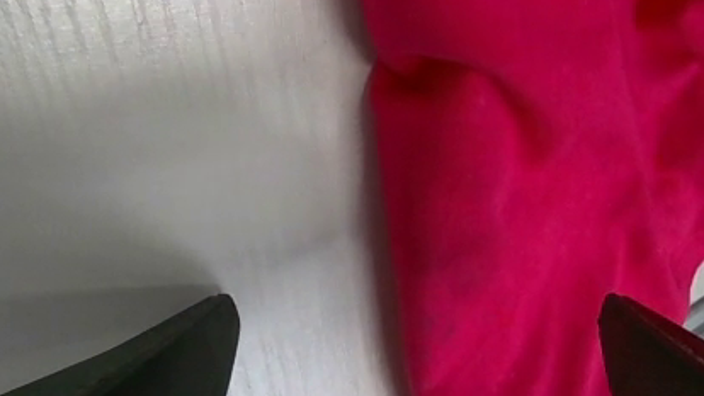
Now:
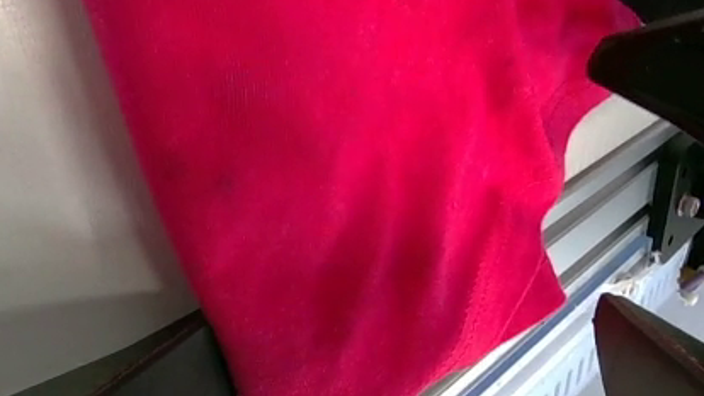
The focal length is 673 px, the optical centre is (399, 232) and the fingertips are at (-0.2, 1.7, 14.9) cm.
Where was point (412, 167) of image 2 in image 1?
[569, 311]
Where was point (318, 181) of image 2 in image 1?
[504, 325]
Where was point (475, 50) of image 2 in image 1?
[621, 223]
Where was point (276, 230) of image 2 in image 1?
[473, 357]
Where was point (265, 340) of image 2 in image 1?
out of view
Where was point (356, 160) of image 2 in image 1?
[530, 309]
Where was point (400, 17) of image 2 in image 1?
[568, 210]
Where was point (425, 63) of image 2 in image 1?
[584, 237]
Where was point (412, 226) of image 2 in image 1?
[567, 355]
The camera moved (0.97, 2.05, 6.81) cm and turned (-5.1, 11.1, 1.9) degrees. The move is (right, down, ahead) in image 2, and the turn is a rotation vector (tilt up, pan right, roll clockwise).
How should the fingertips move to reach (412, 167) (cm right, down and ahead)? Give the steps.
Match in image 1: (569, 311)
Lens distortion: small
Corrected for the turn = (569, 311) rotated by (5.1, -11.1, -1.9) degrees = (436, 246)
Parallax in y = 246 - 167 = 79 px
Pixels from centre = 246 - 232 = 14 px
Depth = (focal length * move down - pixels from centre * move ahead) / parallax = (673 * 2.05 - 14 * 6.81) / 79 = (1379.65 - 95.34) / 79 = 1284.31 / 79 = 16.3 cm
Right of the camera = (x - centre x) * depth / focal length = (412 - 399) * 16.3 / 673 = 0.3 cm
Down from the camera = (y - centre y) * depth / focal length = (167 - 232) * 16.3 / 673 = -1.6 cm
Offset = (right, down, depth) - fingertips = (0.3, -1.6, 16.3) - (-0.2, 1.7, 14.9) = (0.5, -3.3, 1.4) cm
Would the fingertips close on that exact spot? no
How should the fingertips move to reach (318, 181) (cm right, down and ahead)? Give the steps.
Match in image 1: (504, 325)
Lens distortion: small
Corrected for the turn = (504, 325) rotated by (5.1, -11.1, -1.9) degrees = (374, 262)
Parallax in y = 262 - 181 = 81 px
Pixels from centre = 262 - 232 = 30 px
Depth = (focal length * move down - pixels from centre * move ahead) / parallax = (673 * 2.05 - 30 * 6.81) / 81 = (1379.65 - 204.3) / 81 = 1175.35 / 81 = 14.5 cm
Right of the camera = (x - centre x) * depth / focal length = (318 - 399) * 14.5 / 673 = -1.7 cm
Down from the camera = (y - centre y) * depth / focal length = (181 - 232) * 14.5 / 673 = -1.1 cm
Offset = (right, down, depth) - fingertips = (-1.7, -1.1, 14.5) - (-0.2, 1.7, 14.9) = (-1.5, -2.8, -0.4) cm
Would the fingertips close on that exact spot? no
